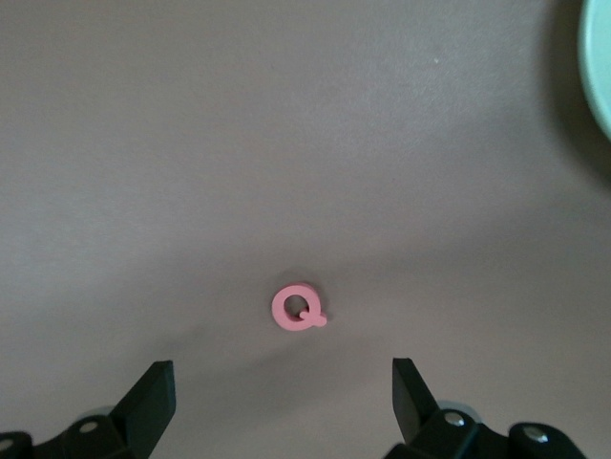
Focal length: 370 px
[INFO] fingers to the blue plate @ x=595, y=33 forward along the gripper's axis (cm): 7.4
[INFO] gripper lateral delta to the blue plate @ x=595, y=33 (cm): right 18.3
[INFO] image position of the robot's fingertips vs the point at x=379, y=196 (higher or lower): lower
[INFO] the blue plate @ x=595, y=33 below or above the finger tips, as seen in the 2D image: above
